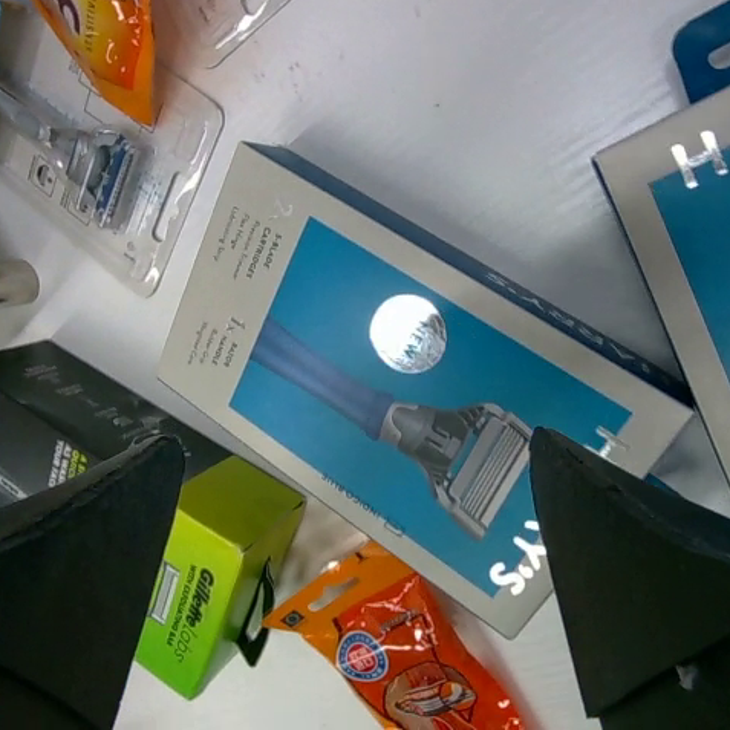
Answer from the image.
If the black-and-lime-green box at <237, 519> were pushed sideways toward the image's nearest edge, would it go left or right?
Left.
After flipping this image so top swaps with bottom, is the black-and-lime-green box at <237, 519> on the left or right?
Left.
